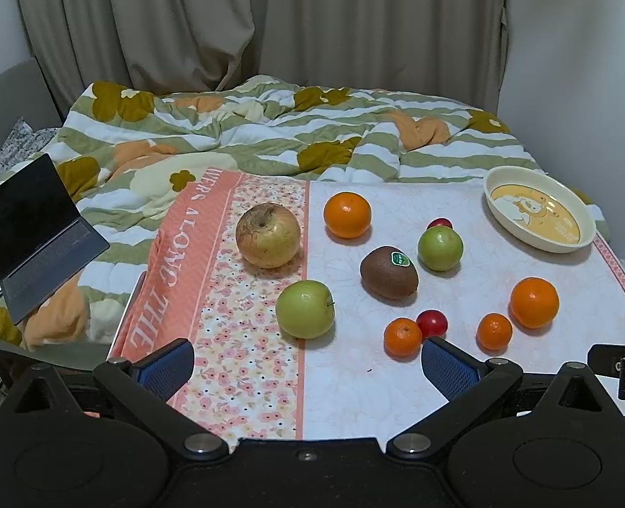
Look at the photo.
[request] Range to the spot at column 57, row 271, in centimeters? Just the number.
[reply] 66.6
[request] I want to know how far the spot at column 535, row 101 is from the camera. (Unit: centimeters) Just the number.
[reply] 109.3
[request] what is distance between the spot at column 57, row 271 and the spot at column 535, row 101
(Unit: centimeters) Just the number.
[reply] 164.4
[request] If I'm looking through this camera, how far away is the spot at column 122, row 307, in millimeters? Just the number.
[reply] 616
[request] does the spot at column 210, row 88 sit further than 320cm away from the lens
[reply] no
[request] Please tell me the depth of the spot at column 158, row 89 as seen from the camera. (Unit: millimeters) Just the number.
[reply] 1320
